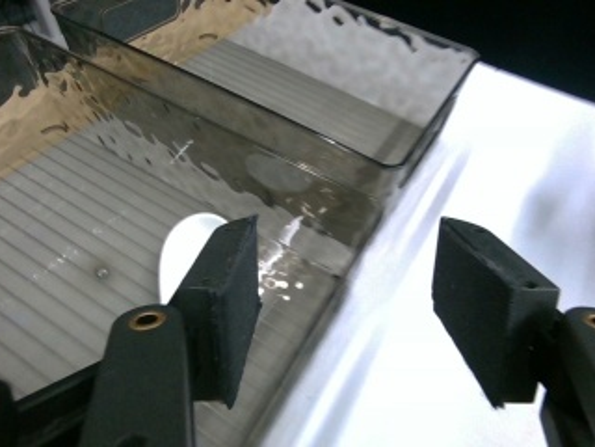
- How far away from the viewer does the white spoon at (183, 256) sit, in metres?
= 0.234
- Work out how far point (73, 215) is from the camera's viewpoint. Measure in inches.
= 10.3
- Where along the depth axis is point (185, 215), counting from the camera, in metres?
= 0.269
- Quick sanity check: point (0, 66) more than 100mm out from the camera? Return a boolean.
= True
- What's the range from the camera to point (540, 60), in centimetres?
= 66.0
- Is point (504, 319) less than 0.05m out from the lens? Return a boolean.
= False
